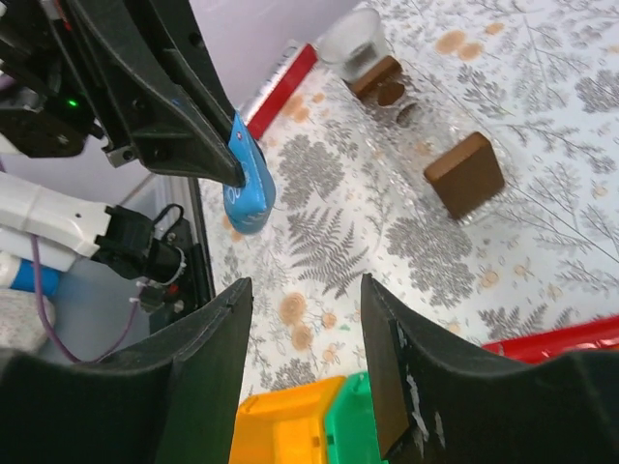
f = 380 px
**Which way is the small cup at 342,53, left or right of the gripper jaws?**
Easy: right.

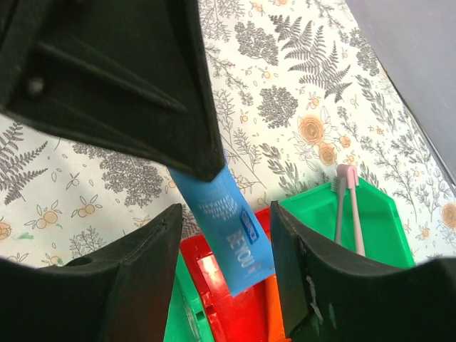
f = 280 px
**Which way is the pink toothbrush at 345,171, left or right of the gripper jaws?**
Easy: right.

